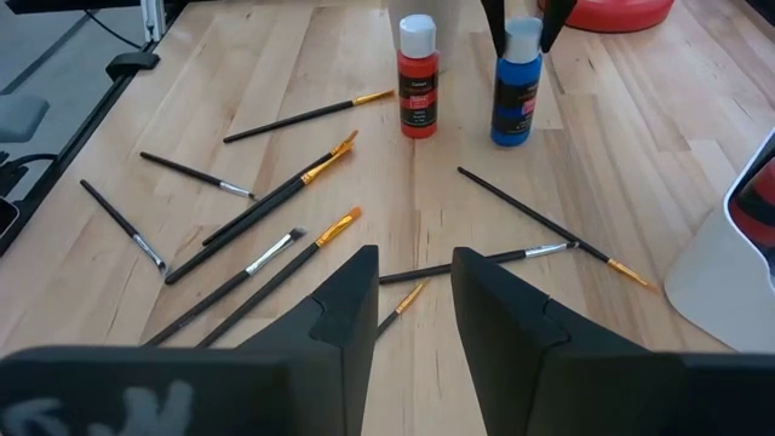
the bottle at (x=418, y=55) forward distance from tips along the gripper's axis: 22.6 cm
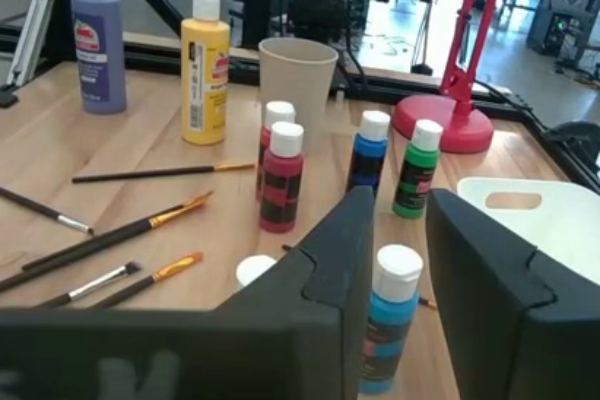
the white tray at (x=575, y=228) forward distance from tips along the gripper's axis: 28.5 cm
